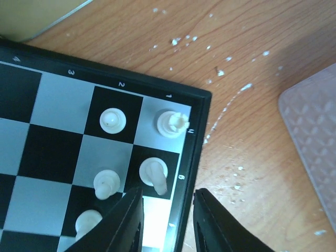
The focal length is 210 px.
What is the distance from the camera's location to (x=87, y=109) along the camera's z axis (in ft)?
0.42

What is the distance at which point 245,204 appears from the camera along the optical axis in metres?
0.16

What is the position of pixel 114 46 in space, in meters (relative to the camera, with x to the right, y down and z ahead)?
(-0.037, -0.058, 0.148)

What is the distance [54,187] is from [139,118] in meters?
0.07

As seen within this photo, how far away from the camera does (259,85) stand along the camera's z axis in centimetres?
16.8

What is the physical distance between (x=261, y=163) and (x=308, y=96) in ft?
0.20

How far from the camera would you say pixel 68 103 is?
0.415 feet

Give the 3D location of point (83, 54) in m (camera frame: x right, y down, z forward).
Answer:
(-0.058, -0.051, 0.144)

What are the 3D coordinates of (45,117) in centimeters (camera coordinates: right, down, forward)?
(-7.3, -0.5, 12.4)

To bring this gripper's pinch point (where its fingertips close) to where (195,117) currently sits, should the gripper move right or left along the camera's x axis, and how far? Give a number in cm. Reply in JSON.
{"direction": "right", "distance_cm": 1.8}

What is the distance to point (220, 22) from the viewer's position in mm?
163

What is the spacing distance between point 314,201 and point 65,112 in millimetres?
210

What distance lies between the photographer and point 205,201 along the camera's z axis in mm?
78

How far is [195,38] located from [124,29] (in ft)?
0.18

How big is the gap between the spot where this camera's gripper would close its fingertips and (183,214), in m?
0.05

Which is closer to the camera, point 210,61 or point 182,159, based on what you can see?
point 182,159

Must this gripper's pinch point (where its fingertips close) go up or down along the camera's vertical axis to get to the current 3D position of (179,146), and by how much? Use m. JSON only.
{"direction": "up", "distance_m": 0.021}

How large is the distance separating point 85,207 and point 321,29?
0.780ft

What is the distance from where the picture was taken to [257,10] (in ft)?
0.56

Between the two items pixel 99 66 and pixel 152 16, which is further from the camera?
pixel 152 16

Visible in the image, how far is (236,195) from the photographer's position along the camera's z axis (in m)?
0.16

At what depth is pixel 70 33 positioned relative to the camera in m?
0.14

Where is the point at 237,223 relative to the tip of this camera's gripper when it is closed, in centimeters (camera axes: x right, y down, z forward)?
(2.0, -0.5, -3.3)

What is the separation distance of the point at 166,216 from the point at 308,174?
0.418 ft

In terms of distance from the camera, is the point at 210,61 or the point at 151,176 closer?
the point at 151,176
